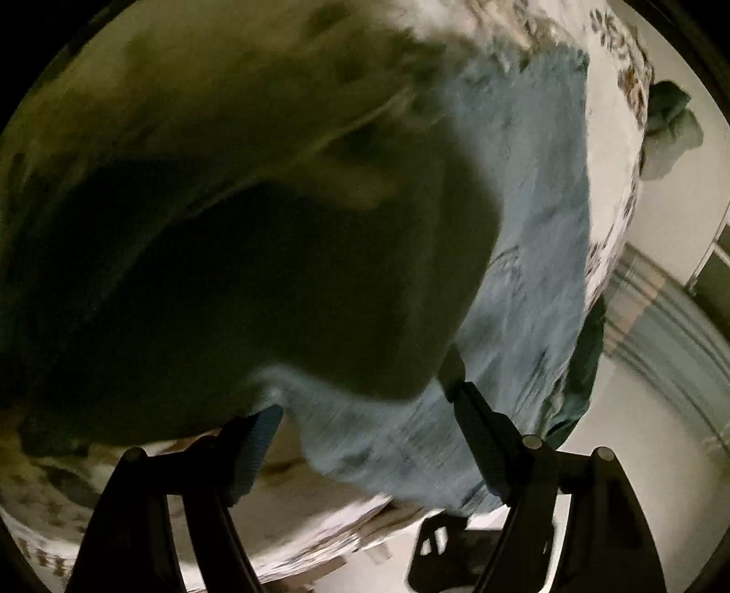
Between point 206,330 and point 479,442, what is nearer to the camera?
point 206,330

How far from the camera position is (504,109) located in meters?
0.089

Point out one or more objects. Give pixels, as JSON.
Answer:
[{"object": "floral bedspread", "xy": [612, 192]}]

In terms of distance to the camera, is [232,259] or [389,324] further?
[389,324]

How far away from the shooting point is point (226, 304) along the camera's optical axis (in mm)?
68

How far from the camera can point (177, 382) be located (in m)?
0.066

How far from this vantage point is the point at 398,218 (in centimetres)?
8.2

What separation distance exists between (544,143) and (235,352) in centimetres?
18.5

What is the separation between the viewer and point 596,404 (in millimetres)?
1415

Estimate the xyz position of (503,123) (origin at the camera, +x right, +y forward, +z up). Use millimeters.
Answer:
(60, 92, 81)

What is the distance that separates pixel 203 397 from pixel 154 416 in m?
0.020

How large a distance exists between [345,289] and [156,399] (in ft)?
0.228

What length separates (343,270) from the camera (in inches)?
3.19

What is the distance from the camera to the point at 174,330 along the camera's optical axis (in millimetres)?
62

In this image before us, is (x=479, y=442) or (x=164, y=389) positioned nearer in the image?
(x=164, y=389)

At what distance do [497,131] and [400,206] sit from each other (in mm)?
65

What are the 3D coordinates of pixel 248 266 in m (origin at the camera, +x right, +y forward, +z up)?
(-0.031, 0.068, 0.011)

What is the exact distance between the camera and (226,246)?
0.206 ft
